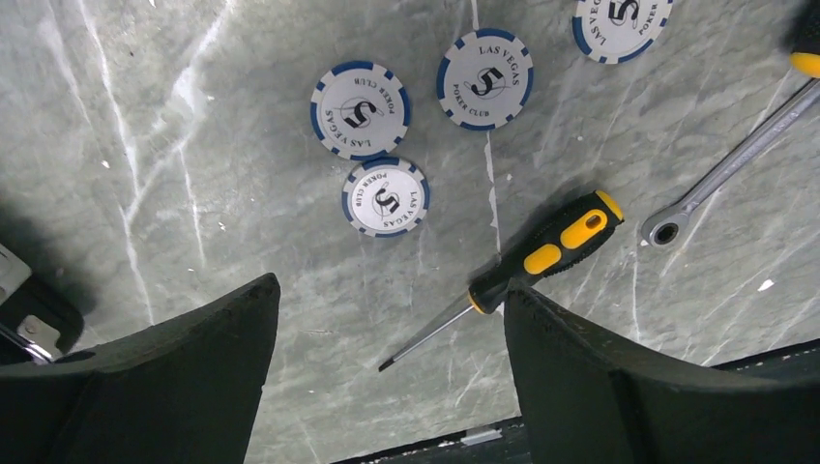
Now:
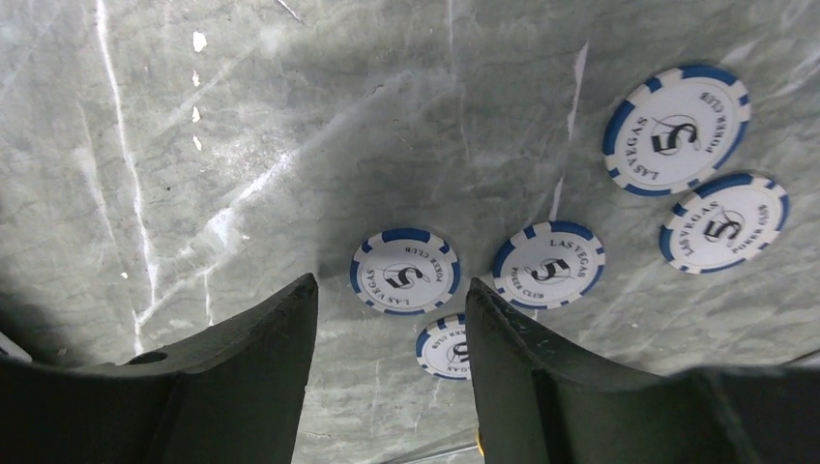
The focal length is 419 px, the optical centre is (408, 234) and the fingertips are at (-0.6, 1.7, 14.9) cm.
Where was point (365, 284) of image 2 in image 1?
[326, 129]
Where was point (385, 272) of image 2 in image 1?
[342, 111]
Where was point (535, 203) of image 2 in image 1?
[456, 13]
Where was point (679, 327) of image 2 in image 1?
[619, 133]
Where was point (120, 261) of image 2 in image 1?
[99, 148]
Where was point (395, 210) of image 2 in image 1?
[337, 42]
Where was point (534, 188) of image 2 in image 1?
out of view
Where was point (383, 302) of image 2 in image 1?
[347, 146]
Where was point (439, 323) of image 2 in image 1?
[404, 164]
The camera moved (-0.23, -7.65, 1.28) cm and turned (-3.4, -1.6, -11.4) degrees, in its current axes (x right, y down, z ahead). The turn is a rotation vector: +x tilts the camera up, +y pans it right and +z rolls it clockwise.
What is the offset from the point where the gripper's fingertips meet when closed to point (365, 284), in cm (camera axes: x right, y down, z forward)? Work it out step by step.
Same point in image 1: (326, 129)
Lens distortion: small
Corrected for the turn = (326, 129) rotated by (3.4, 1.6, 11.4) degrees = (362, 90)
Disparity in y = 90 - 284 = -194 px
Pixels from centre = 90 - 234 = -144 px
Depth = (focal length * move down - pixels from centre * move ahead) / disparity = (419 * (-7.65) - (-144) * 1.28) / (-194) = (-3205.35 - (-184.32)) / (-194) = -3021.03 / (-194) = 15.6 cm
Right of the camera = (x - centre x) * depth / focal length = (365 - 408) * 15.6 / 419 = -1.6 cm
Down from the camera = (y - centre y) * depth / focal length = (284 - 234) * 15.6 / 419 = 1.9 cm
Offset = (right, down, depth) - fingertips = (-1.6, 1.9, 15.6) - (-0.6, 1.7, 14.9) = (-1.0, 0.2, 0.7) cm
If I closed now, would that point be between the fingertips? yes
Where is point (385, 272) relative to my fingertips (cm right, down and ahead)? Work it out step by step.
Same point in image 1: (342, 111)
Lens distortion: small
Corrected for the turn = (342, 111) rotated by (3.4, 1.6, 11.4) degrees = (381, 74)
Disparity in y = 74 - 272 = -198 px
Pixels from centre = 74 - 234 = -160 px
Depth = (focal length * move down - pixels from centre * move ahead) / disparity = (419 * (-7.65) - (-160) * 1.28) / (-198) = (-3205.35 - (-204.8)) / (-198) = -3000.55 / (-198) = 15.2 cm
Right of the camera = (x - centre x) * depth / focal length = (385 - 408) * 15.2 / 419 = -0.8 cm
Down from the camera = (y - centre y) * depth / focal length = (272 - 234) * 15.2 / 419 = 1.4 cm
Offset = (right, down, depth) - fingertips = (-0.8, 1.4, 15.2) - (-0.6, 1.7, 14.9) = (-0.2, -0.3, 0.3) cm
If I closed now, would that point be between the fingertips? yes
